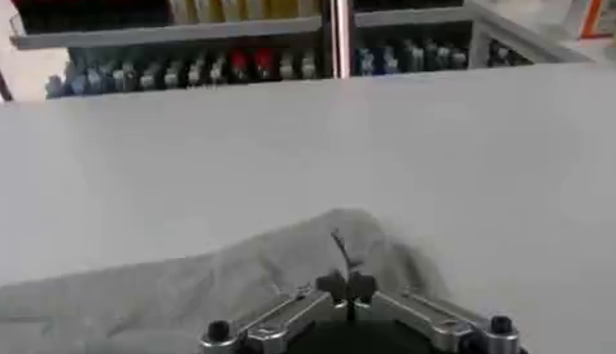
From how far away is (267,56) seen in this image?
136.3 centimetres

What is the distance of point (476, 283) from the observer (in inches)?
10.44

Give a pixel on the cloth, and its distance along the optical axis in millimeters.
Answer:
(164, 304), 271 millimeters

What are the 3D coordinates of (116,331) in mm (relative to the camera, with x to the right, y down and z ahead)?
(-112, 91, 255)

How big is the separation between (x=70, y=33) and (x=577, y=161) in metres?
1.342

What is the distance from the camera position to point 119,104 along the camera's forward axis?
1.920ft

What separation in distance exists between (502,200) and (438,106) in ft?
0.645

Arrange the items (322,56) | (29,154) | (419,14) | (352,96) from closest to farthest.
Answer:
(29,154), (352,96), (419,14), (322,56)

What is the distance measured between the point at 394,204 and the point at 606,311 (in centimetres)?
16.1

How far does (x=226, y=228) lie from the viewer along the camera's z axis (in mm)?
334

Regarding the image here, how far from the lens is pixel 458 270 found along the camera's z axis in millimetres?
277

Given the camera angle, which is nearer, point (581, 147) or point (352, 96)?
point (581, 147)

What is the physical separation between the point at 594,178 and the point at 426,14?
3.362 ft

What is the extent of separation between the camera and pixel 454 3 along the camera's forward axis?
1280 mm

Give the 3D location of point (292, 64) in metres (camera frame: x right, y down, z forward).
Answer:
(-0.049, -0.370, 1.435)

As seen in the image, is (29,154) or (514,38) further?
(514,38)

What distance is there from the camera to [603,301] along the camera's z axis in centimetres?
24.3

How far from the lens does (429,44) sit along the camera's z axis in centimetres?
139.6
